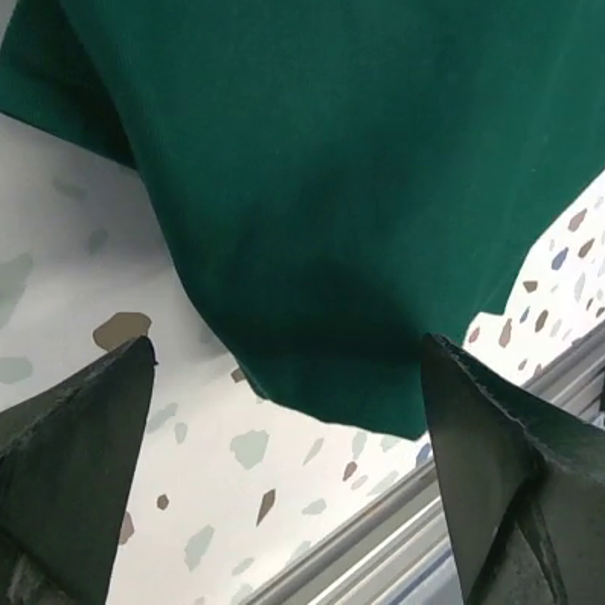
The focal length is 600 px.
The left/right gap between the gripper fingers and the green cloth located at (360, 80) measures 2.0 cm to the right.
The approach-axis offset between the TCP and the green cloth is 6.3 cm.
